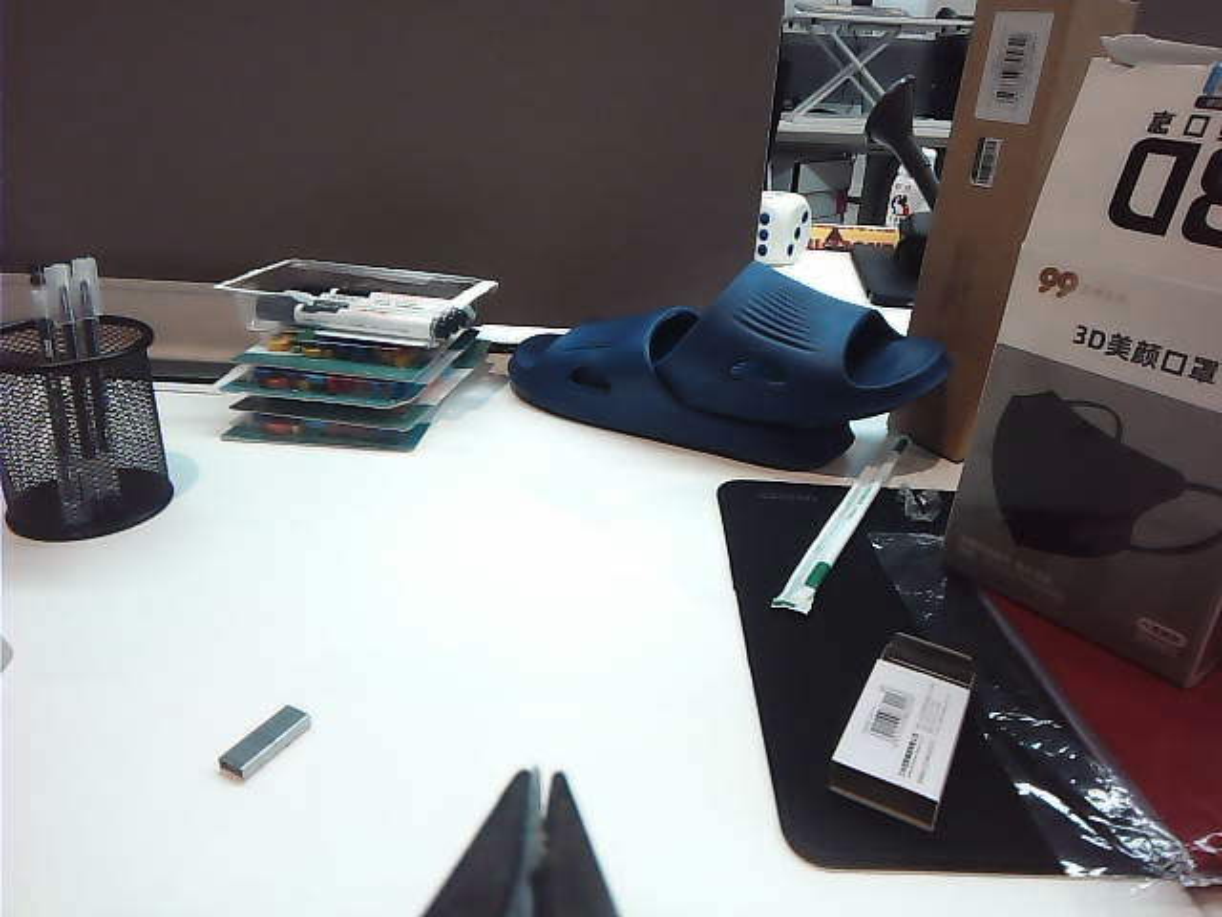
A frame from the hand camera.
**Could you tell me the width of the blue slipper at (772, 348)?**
roughly 9.2cm

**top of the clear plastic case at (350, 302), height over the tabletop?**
roughly 8.3cm

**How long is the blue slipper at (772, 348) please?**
roughly 13.8cm

